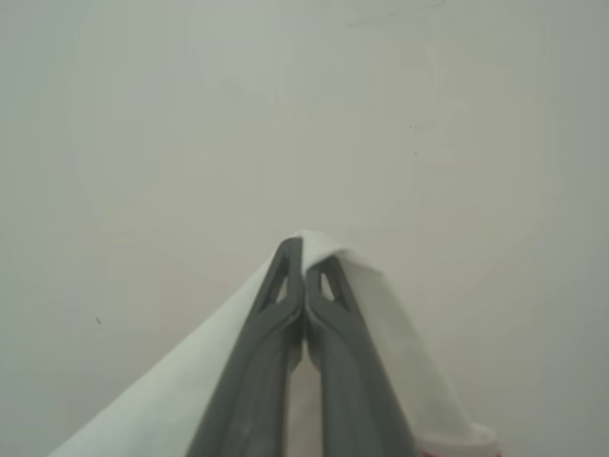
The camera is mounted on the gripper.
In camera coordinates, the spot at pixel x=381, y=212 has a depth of 14.3 inches.
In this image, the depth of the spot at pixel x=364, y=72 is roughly 14.0 inches.
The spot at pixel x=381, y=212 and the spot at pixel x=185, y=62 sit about 9.1 inches from each other.
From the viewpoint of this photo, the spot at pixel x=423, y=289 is 15.9 inches away.
